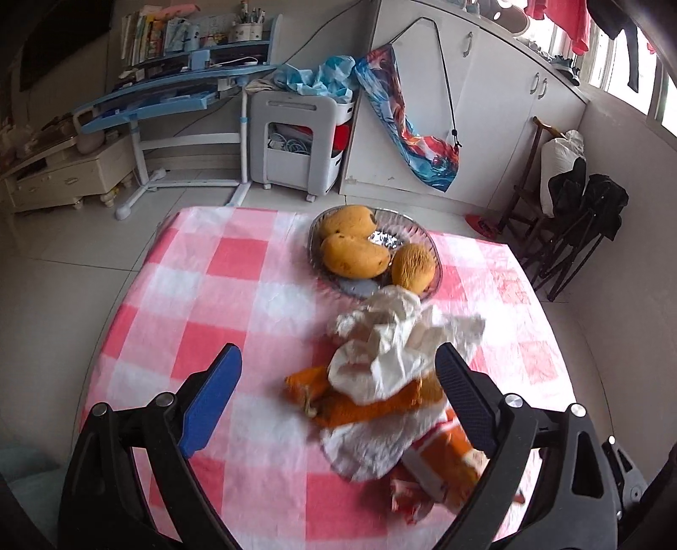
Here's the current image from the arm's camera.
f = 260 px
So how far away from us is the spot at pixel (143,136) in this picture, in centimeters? 93.8 centimeters
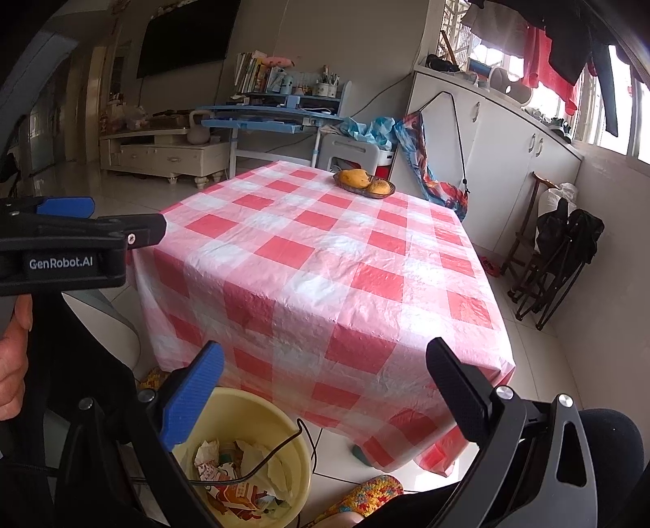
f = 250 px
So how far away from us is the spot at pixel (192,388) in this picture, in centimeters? 7.8 centimeters
